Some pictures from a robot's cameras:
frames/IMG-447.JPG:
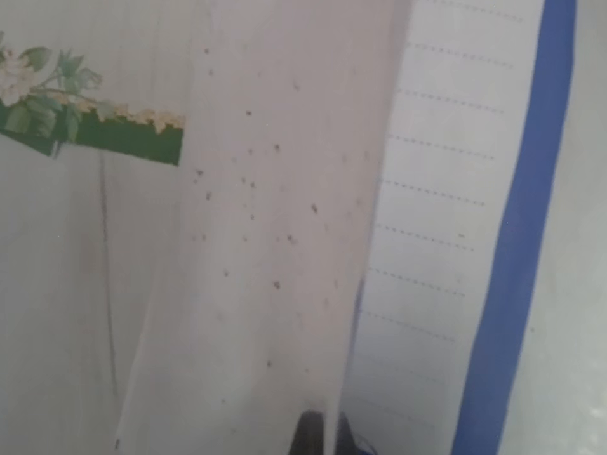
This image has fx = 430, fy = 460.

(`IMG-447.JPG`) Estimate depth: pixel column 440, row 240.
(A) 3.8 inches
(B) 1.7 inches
(A)
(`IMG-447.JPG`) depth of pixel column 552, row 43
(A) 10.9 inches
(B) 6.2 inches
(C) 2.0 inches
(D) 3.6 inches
(D)
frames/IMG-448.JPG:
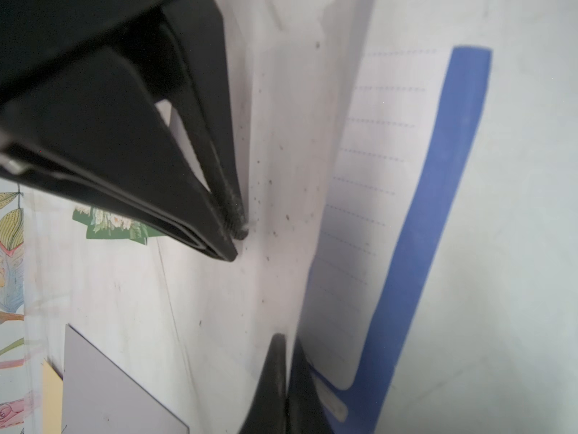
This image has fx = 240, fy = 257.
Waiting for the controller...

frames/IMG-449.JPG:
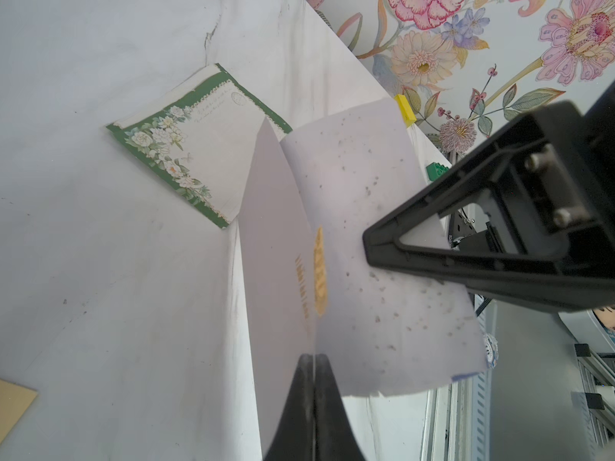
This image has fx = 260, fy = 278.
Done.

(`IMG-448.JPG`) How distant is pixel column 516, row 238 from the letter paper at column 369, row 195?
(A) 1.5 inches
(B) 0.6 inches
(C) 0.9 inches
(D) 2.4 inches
(A)
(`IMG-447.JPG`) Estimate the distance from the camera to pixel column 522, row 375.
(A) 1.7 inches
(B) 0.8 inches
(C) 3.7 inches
(C)
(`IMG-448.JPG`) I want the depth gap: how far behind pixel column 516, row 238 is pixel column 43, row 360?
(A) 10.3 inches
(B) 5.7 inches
(A)
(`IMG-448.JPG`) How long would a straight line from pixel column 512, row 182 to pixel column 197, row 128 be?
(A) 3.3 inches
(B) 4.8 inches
(A)
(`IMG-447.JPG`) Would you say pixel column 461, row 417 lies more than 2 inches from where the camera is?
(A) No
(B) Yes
(B)
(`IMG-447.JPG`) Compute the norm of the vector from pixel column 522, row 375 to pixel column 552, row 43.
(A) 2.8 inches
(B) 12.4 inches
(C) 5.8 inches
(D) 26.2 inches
(A)
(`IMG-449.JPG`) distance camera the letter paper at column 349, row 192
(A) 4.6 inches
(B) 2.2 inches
(A)
